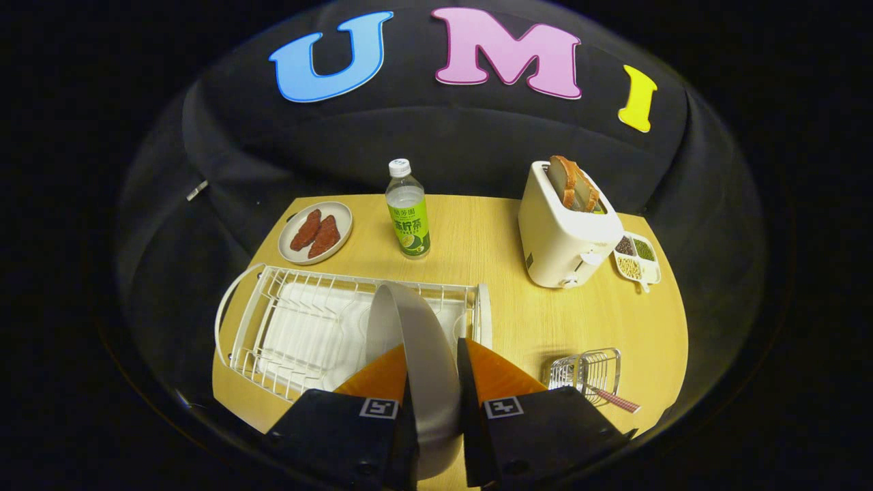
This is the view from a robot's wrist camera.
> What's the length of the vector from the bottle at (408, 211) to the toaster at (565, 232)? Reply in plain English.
I'd say 22.5cm.
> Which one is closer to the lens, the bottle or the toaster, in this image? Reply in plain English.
The toaster is closest.
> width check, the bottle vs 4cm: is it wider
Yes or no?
Yes.
